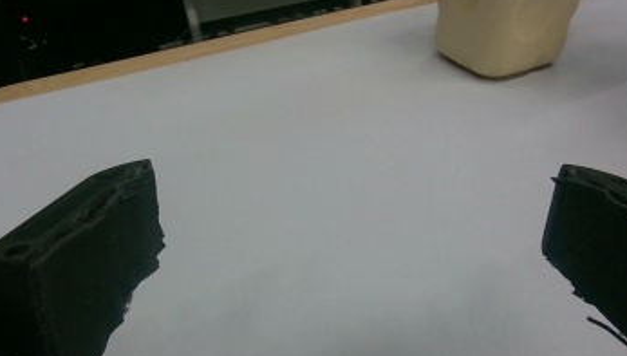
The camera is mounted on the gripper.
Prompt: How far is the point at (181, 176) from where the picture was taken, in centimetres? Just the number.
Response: 23.7

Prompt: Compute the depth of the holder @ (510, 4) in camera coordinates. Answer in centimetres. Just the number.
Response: 26.1

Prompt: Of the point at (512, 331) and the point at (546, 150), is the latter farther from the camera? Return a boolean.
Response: True

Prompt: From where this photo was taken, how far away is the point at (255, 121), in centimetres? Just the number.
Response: 27.9

